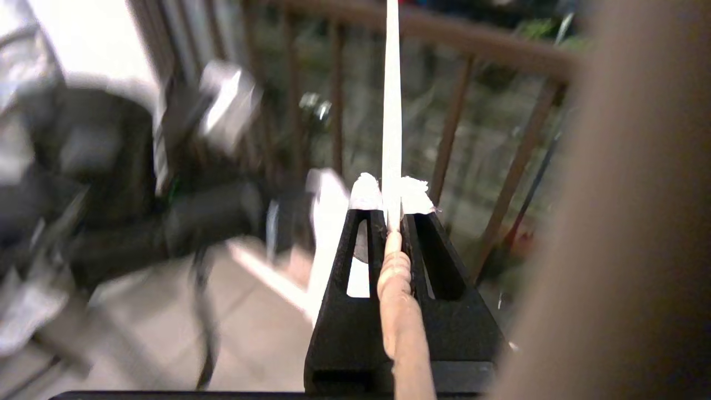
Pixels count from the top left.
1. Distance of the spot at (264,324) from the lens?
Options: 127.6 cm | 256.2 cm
127.6 cm
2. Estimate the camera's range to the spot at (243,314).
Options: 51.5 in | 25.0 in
51.5 in
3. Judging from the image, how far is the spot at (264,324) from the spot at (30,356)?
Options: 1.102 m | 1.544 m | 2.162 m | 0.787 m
0.787 m
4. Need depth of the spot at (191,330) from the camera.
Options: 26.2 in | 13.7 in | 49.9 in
49.9 in
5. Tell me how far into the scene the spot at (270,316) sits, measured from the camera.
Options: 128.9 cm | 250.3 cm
128.9 cm
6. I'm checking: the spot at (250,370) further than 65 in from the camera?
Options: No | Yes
No
